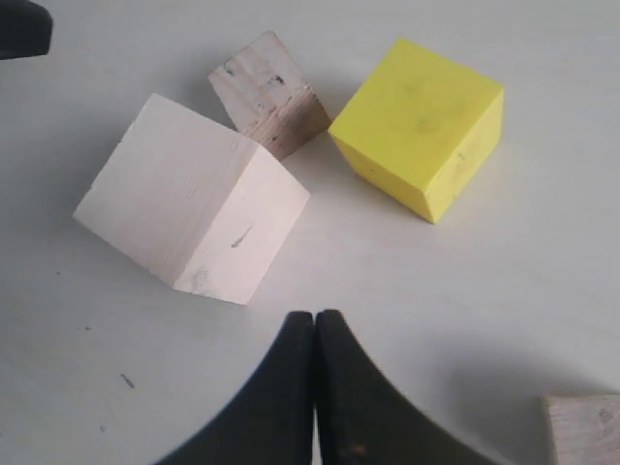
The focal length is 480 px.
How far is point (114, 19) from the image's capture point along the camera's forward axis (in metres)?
0.414

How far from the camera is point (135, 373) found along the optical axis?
311mm

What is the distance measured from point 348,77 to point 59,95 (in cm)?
25.6

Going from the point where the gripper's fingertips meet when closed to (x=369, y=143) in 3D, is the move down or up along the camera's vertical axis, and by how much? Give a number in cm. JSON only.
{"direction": "up", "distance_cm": 6.7}

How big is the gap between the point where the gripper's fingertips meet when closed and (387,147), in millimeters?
132

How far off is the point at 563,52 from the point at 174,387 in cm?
30.4

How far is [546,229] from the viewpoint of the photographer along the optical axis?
9.90 inches

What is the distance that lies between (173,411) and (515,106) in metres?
0.272

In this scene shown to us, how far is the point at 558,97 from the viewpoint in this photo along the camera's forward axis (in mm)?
268

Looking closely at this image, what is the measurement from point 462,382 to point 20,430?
294 mm

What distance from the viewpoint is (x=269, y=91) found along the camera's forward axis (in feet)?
0.907

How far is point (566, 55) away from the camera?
27.3 centimetres

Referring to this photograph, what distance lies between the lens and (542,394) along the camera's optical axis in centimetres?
23.2

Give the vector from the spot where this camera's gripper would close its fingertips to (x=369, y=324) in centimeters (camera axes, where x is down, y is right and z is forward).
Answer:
(2.9, 3.3, 14.9)

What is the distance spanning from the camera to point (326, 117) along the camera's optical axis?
12.03 inches

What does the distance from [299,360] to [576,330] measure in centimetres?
19.7

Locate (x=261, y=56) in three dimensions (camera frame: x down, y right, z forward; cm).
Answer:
(-9.3, -2.8, 28.6)

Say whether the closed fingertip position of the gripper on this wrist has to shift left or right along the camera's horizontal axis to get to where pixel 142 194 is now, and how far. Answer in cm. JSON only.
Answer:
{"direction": "left", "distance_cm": 8.7}

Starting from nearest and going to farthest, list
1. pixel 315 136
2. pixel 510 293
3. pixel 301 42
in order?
pixel 510 293 < pixel 315 136 < pixel 301 42

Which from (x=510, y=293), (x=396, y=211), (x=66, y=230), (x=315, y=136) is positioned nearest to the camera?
(x=510, y=293)

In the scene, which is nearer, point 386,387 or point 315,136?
point 386,387

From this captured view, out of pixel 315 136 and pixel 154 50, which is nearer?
pixel 315 136

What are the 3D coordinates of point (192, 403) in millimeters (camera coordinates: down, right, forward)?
(116, -70, 292)

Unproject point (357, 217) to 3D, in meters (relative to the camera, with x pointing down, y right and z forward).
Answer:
(0.003, 0.030, 0.289)

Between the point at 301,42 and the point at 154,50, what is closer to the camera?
the point at 301,42

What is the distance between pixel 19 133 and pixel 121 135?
0.112 m

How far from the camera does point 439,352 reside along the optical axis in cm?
25.3
